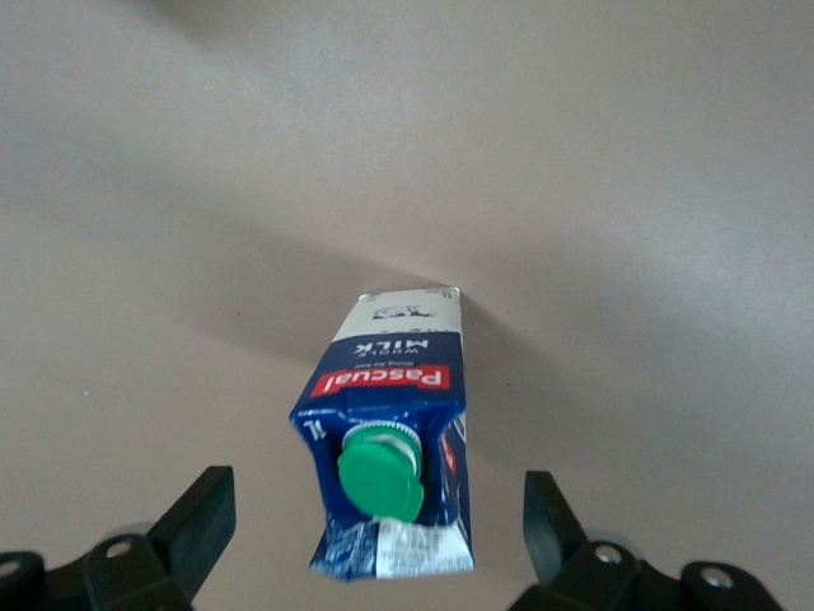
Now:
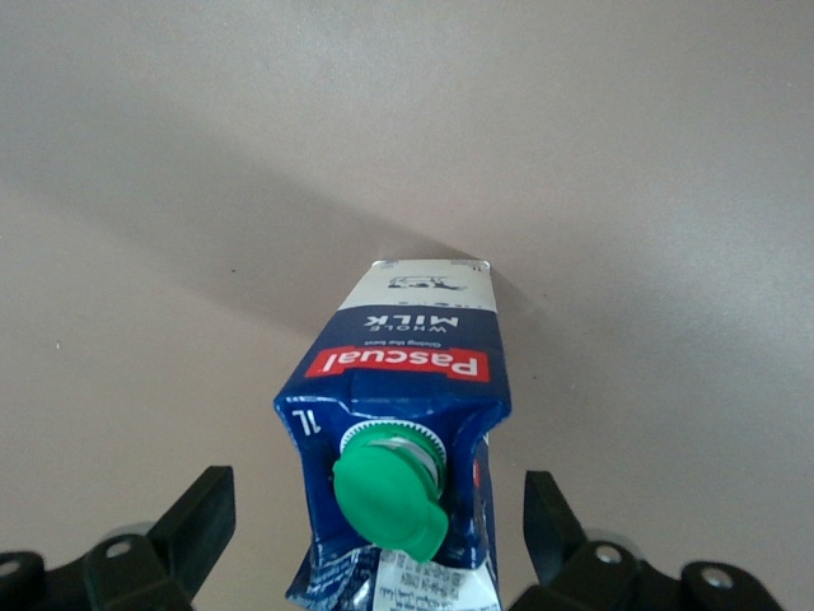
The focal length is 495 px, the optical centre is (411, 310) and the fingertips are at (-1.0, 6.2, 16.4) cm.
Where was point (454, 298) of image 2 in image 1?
[426, 324]
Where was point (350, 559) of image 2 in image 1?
[356, 533]
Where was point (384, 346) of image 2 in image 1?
[370, 368]
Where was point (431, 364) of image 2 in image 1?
[406, 379]
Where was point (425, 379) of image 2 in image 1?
[401, 390]
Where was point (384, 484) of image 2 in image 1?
[376, 470]
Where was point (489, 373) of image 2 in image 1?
[449, 381]
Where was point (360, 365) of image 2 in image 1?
[352, 384]
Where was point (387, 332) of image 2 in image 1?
[372, 357]
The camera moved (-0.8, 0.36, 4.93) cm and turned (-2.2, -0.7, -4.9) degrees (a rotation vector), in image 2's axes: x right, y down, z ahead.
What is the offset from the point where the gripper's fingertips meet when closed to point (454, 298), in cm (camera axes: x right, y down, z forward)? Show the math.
Same point in image 1: (426, 324)
Lens distortion: small
Corrected for the turn = (426, 324) rotated by (2.2, 0.7, 4.9) degrees = (432, 307)
Parallax in x = 432 - 454 = -22 px
Pixels from centre = 432 - 411 = 21 px
Depth = (focal length * move right - pixels from centre * move ahead) / parallax = (495 * (-0.8) - 21 * 4.93) / (-22) = (-396 - 103.53) / (-22) = -499.53 / (-22) = 22.7 cm
Right of the camera = (x - centre x) * depth / focal length = (454 - 411) * 22.7 / 495 = 2.0 cm
Down from the camera = (y - centre y) * depth / focal length = (298 - 310) * 22.7 / 495 = -0.6 cm
From the fingertips = (right, down, depth) - fingertips = (2.0, -0.6, 22.7) - (-1.0, 6.2, 16.4) = (3.0, -6.8, 6.3) cm
Between the fingers? no
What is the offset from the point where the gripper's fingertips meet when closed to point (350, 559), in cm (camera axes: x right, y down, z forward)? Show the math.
Same point in image 1: (356, 533)
Lens distortion: small
Corrected for the turn = (356, 533) rotated by (2.2, 0.7, 4.9) degrees = (345, 505)
Parallax in y = 505 - 559 = -54 px
Pixels from centre = 505 - 310 = 195 px
Depth = (focal length * move down - pixels from centre * move ahead) / parallax = (495 * 0.36 - 195 * 4.93) / (-54) = (178.2 - 961.35) / (-54) = -783.15 / (-54) = 14.5 cm
Right of the camera = (x - centre x) * depth / focal length = (350 - 411) * 14.5 / 495 = -1.8 cm
Down from the camera = (y - centre y) * depth / focal length = (559 - 310) * 14.5 / 495 = 7.3 cm
From the fingertips = (right, down, depth) - fingertips = (-1.8, 7.3, 14.5) - (-1.0, 6.2, 16.4) = (-0.8, 1.1, -1.9) cm
Between the fingers? yes
